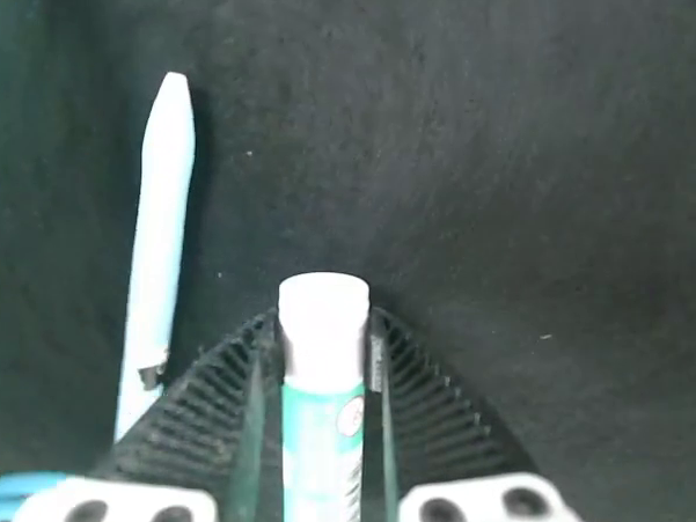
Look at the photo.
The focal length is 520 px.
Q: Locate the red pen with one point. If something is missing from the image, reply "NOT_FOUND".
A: NOT_FOUND
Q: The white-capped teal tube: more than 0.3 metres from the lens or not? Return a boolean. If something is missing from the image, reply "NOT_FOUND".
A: False
